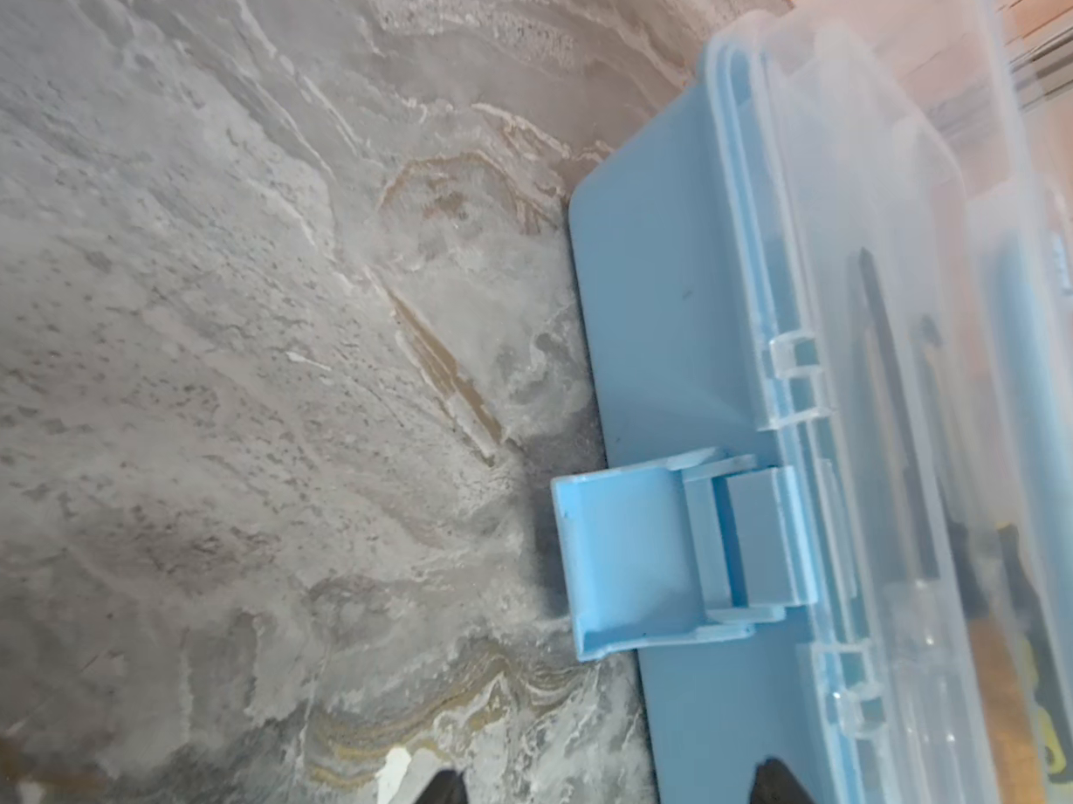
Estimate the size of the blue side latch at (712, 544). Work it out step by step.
Physical size ≈ 6.5 cm
Endpoints: (563, 566), (807, 531)
Size in pixels = √((807 - 563)² + (566 - 531)²) = 246 px
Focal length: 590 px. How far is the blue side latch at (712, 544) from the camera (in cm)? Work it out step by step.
Distance = focal length · physical size / size in pixels = 590 · 6.5 / 246 = 15.6 cm
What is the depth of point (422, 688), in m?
0.146
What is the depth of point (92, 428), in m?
0.110
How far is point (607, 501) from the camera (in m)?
0.166
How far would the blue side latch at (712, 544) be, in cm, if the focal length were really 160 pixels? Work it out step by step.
Distance = focal length · physical size / size in pixels = 160 · 6.5 / 246 = 4.2 cm
